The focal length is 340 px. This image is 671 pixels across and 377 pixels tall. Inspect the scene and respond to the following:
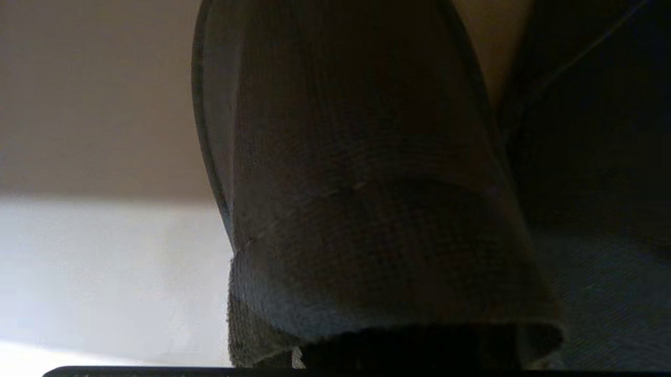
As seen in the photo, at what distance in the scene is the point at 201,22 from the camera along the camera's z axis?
13.0cm

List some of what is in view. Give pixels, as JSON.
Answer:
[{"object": "thin flat dark grey-blue slippers", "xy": [366, 209]}]

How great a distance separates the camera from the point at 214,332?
0.185 m

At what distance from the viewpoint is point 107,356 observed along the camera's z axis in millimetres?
202
